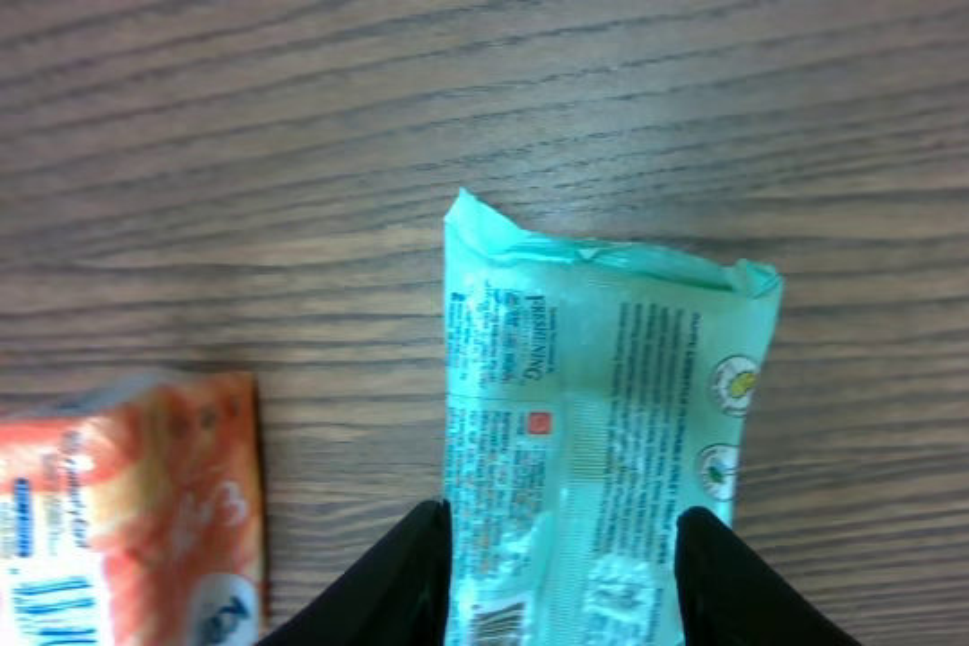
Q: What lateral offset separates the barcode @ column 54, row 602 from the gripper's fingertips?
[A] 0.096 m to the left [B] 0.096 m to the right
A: A
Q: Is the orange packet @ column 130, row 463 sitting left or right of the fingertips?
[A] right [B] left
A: B
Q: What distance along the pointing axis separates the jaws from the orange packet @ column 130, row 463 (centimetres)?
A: 1.8 cm.
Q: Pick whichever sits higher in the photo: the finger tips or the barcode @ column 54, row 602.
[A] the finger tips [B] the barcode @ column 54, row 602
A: A
